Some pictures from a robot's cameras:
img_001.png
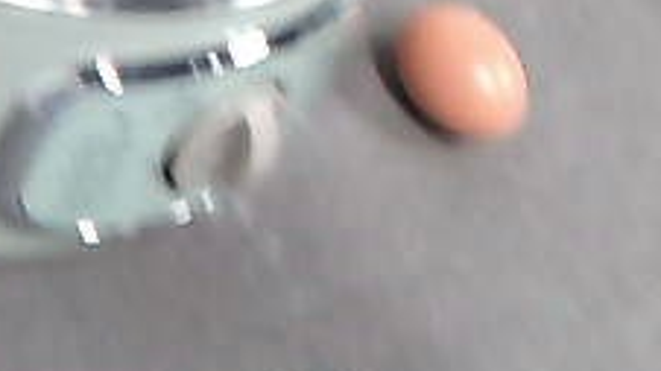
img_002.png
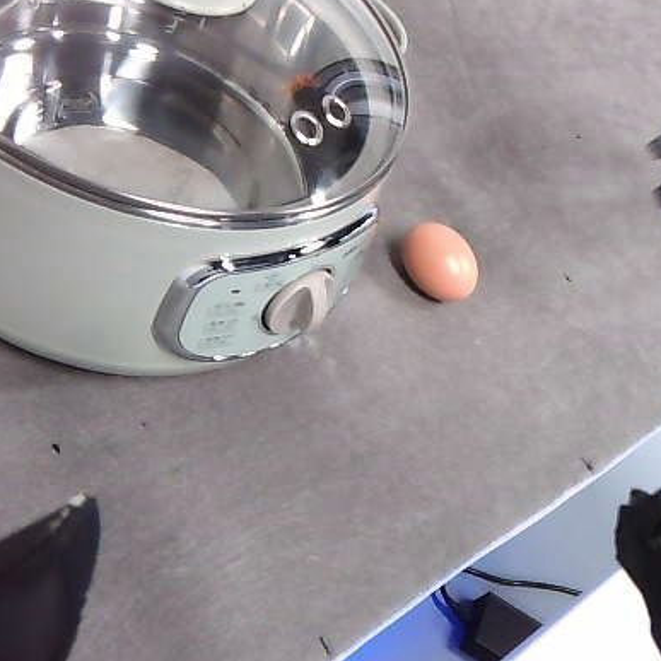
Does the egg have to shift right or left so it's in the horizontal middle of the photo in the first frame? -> left
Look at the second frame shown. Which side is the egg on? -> right
